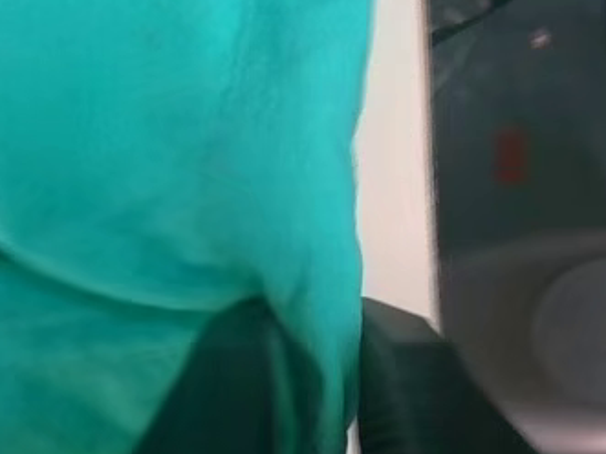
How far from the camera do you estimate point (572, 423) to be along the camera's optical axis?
28.1 cm

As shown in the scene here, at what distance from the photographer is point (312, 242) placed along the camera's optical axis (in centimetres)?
8.5

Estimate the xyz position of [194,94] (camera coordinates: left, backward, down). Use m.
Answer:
(0.016, -0.105, -0.019)

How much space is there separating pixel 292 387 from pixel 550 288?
0.771ft

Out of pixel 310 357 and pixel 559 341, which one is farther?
pixel 559 341

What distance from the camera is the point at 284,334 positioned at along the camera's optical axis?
0.083 m

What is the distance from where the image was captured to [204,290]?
0.098 meters

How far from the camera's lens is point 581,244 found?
0.976ft

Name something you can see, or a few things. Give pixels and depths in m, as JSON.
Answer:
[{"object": "cloth", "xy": [295, 310], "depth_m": 0.083}]

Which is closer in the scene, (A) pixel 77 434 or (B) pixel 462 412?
(B) pixel 462 412

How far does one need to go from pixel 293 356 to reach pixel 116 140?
44 mm

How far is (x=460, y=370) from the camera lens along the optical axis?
0.243 ft

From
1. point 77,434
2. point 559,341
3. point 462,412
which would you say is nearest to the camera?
point 462,412

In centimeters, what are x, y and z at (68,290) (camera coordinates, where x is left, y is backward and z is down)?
(3.4, -10.2, 0.9)

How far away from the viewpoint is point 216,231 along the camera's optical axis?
0.318 ft

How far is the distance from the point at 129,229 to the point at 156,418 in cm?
3.9

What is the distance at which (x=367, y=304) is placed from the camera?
3.28 inches
